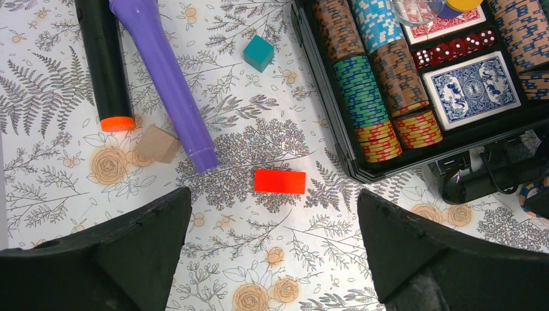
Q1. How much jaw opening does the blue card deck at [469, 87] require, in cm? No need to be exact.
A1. Something like 6 cm.

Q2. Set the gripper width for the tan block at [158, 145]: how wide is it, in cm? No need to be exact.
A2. 4 cm or so.

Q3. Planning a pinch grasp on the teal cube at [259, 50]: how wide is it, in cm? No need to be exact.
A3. 3 cm or so.

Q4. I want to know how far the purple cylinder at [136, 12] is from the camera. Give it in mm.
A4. 285 mm or so.

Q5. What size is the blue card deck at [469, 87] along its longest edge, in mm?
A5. Best guess, 91 mm.

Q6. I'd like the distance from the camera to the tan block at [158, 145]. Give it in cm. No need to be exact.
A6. Roughly 29 cm.

